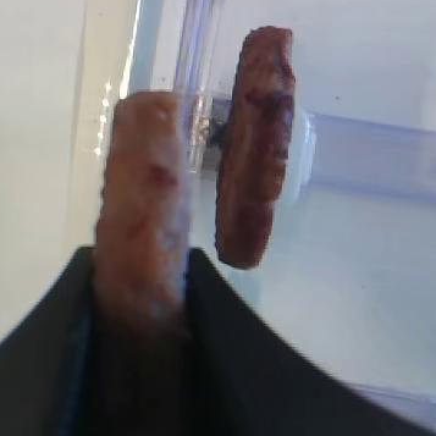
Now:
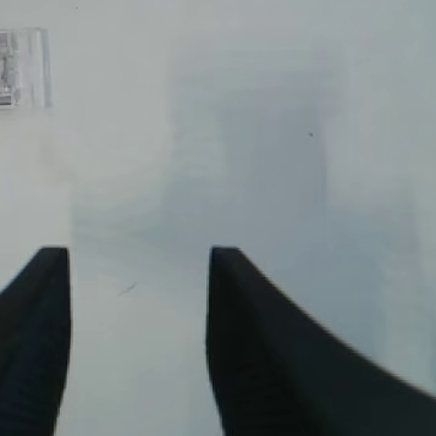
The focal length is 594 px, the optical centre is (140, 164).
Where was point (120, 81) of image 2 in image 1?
out of view
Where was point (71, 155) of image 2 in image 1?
out of view
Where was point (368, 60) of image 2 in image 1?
out of view
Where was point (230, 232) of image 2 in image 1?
out of view
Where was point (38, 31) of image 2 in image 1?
out of view
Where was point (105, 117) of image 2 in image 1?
out of view
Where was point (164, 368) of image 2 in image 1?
out of view
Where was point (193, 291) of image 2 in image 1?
out of view
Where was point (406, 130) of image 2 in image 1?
out of view
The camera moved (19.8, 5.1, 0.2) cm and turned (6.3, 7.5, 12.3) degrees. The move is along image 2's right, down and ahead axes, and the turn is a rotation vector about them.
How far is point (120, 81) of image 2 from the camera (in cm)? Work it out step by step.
Same point in image 1: out of view, so can't triangulate
Depth by eye ≈ 29.0 cm
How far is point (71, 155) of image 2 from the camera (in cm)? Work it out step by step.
Same point in image 1: out of view, so can't triangulate
Depth by eye ≈ 28.9 cm
